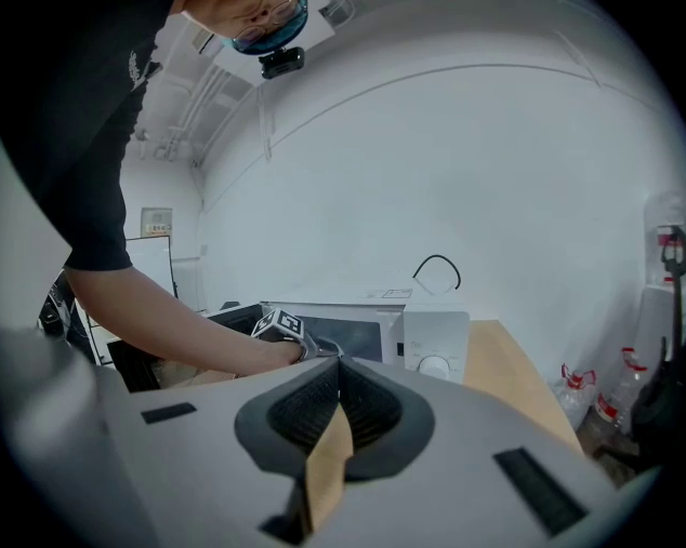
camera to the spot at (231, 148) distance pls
137cm

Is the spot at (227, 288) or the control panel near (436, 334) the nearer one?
The control panel near (436, 334)

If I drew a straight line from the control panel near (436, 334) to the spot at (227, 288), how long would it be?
197cm

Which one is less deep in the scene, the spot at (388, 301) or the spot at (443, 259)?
The spot at (388, 301)

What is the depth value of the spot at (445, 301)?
21cm

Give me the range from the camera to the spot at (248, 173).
121cm

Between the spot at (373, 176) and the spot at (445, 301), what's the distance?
74cm

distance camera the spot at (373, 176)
73cm

